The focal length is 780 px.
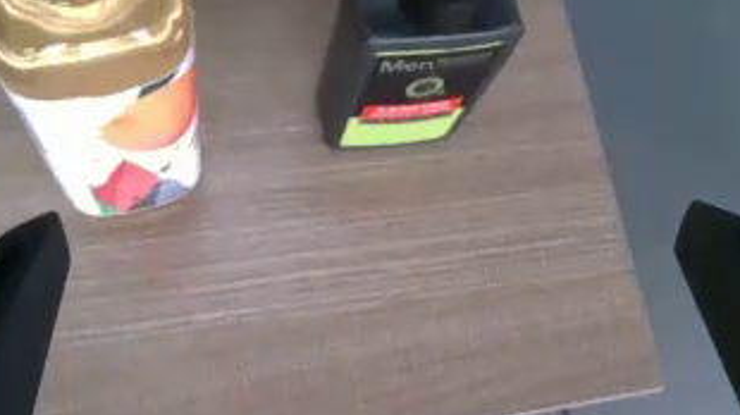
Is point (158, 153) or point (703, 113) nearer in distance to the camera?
point (158, 153)

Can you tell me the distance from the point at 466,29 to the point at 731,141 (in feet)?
3.713

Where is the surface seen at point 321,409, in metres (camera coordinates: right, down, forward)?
(-0.022, 0.090, 0.338)

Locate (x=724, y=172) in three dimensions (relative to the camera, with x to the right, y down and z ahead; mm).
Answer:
(549, -51, 1265)

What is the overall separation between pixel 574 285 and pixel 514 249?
0.034m

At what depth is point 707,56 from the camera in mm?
1324

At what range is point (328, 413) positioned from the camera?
33.8cm

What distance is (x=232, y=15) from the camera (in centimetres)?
38.8

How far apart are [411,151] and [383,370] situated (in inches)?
4.31

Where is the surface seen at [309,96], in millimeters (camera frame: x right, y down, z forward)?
(-31, -54, 385)

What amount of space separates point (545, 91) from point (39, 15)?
267 millimetres

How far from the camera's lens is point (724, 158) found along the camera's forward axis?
1.273 metres

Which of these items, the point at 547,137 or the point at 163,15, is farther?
the point at 547,137

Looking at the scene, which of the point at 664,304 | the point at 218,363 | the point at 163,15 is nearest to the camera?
the point at 163,15

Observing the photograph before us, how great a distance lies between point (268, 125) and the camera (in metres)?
0.376

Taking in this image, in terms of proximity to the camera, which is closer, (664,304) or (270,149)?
(270,149)

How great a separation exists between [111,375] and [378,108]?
162mm

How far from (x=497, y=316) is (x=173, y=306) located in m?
0.151

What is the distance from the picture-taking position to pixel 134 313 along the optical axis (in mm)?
332

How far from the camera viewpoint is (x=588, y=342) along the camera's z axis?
37.4 centimetres

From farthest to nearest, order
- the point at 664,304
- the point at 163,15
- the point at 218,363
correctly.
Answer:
the point at 664,304 → the point at 218,363 → the point at 163,15

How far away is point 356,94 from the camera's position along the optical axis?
1.046 feet

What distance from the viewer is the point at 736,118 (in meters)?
1.300
